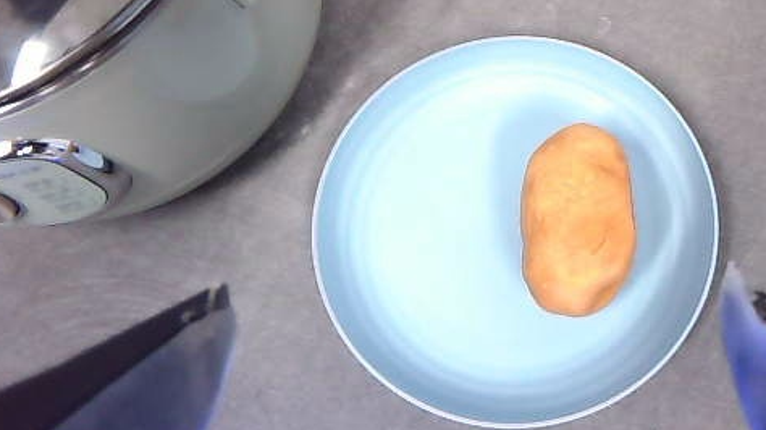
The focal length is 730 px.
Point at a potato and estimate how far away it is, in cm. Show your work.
Pixel: (577, 204)
Endpoints: (572, 127), (583, 314)
Apparent size = sqrt((583 - 572)**2 + (314 - 127)**2) = 187 px
True size ~ 8.7 cm
Depth = focal length * true size / apparent size = 730 * 8.7 / 187 = 34.0 cm
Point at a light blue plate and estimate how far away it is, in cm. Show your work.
Pixel: (427, 298)
Endpoints: (314, 231), (716, 231)
Apparent size = 716 - 314 = 402 px
True size ~ 19.8 cm
Depth = focal length * true size / apparent size = 730 * 19.8 / 402 = 36.0 cm
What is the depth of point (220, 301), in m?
0.105
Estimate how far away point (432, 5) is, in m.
0.441
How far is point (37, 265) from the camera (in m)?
0.407
